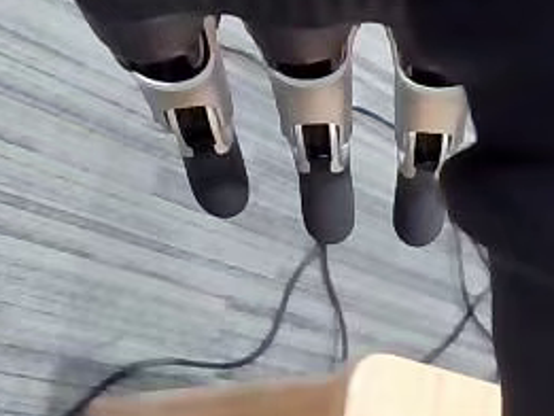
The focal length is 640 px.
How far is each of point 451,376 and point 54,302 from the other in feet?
1.529

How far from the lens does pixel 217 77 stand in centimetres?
14.6

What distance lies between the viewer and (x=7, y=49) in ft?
2.173

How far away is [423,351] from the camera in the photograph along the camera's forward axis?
77.2cm

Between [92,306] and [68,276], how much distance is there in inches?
1.25

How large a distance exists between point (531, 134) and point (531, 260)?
1.2 centimetres

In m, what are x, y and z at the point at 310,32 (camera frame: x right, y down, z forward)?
(0.006, -0.027, 0.107)

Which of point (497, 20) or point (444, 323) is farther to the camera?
point (444, 323)

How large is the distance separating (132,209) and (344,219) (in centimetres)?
51.0

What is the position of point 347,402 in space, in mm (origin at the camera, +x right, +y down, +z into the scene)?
(23, 67, 219)

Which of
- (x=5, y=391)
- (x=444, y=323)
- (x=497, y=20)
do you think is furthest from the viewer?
(x=444, y=323)

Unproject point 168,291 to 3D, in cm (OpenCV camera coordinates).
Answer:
(-10.2, 8.4, 66.7)

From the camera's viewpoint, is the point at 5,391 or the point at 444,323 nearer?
the point at 5,391

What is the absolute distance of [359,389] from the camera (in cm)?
22.1

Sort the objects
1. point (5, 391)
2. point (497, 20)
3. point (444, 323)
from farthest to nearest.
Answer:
1. point (444, 323)
2. point (5, 391)
3. point (497, 20)

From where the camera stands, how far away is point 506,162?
0.198 ft

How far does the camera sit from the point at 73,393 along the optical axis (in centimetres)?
60.9

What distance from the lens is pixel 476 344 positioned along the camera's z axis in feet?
2.648

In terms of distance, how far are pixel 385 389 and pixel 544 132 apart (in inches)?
7.22

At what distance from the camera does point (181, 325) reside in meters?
0.664

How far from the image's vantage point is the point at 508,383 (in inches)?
2.72

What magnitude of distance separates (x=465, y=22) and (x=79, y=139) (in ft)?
2.110
